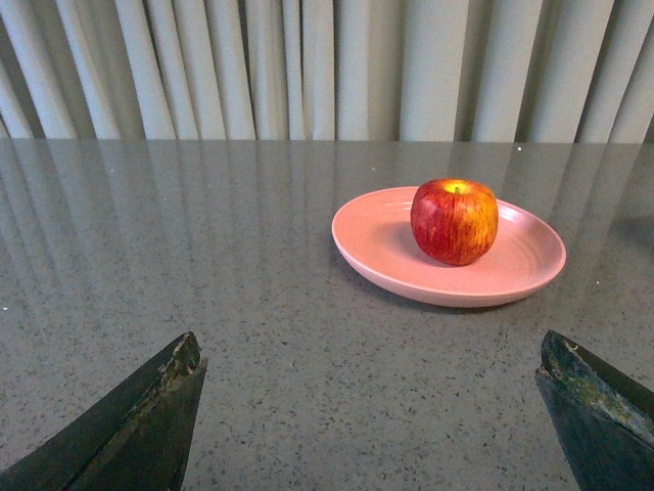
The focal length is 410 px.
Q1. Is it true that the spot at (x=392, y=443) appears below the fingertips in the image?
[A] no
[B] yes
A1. B

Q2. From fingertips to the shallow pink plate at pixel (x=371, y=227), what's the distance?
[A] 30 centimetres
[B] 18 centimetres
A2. A

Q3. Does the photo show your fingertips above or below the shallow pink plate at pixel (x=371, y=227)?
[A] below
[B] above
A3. A

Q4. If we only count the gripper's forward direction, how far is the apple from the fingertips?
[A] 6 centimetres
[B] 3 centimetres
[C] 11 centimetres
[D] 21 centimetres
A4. D

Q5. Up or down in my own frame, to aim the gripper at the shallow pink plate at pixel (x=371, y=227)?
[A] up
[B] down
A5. B

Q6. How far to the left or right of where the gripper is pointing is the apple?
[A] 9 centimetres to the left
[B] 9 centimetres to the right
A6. B

